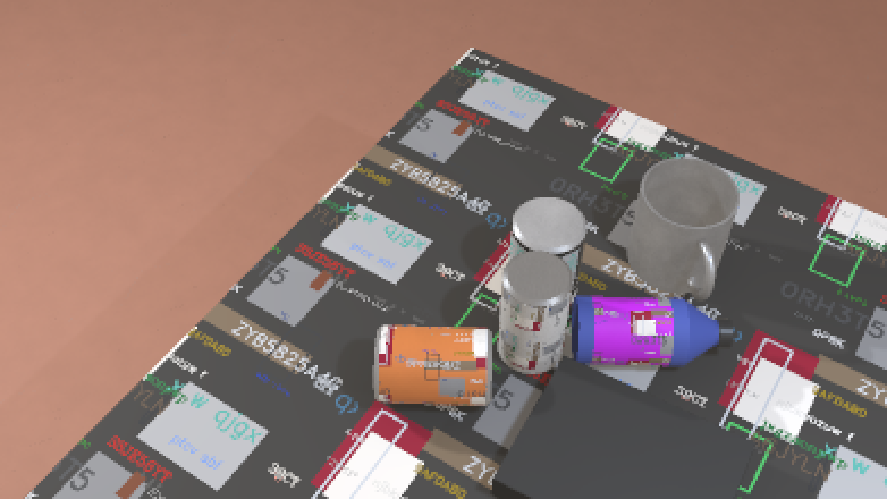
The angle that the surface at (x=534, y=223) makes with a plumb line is 90 degrees.
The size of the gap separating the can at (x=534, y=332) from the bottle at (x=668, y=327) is 0.01 meters.
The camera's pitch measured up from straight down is 39 degrees.
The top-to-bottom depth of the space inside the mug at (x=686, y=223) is 0.10 meters.
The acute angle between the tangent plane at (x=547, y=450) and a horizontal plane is 0 degrees.
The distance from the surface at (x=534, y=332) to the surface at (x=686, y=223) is 0.28 meters.
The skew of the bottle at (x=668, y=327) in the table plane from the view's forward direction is 88 degrees.
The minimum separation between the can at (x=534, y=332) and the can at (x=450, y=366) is 0.01 meters.
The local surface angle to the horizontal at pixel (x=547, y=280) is 0 degrees.
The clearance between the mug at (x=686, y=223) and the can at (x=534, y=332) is 0.12 meters.
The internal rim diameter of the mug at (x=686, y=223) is 0.09 meters.
